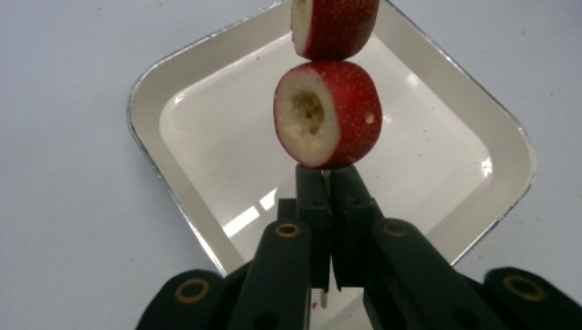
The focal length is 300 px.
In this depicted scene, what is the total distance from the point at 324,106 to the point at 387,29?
0.12 metres

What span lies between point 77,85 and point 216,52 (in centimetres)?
7.4

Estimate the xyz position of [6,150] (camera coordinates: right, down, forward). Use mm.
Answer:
(-133, -7, 138)

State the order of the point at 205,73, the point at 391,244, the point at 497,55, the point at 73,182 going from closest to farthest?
the point at 391,244 < the point at 73,182 < the point at 205,73 < the point at 497,55

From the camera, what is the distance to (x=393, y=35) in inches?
6.68

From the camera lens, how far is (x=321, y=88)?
0.248ft

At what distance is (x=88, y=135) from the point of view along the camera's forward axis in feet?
0.47

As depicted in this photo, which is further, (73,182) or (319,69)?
(73,182)

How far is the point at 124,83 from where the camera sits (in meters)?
0.15

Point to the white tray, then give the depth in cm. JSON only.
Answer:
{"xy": [147, 103], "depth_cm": 13.9}

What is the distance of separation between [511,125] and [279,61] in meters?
0.12

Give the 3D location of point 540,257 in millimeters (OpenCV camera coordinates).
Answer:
(118, 44, 141)

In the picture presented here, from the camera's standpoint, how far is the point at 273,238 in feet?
0.22

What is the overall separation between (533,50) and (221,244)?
0.22 meters

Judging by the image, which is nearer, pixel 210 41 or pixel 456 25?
pixel 210 41

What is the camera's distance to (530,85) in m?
0.18

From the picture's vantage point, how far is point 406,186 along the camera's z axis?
145 millimetres

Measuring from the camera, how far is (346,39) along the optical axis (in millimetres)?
77
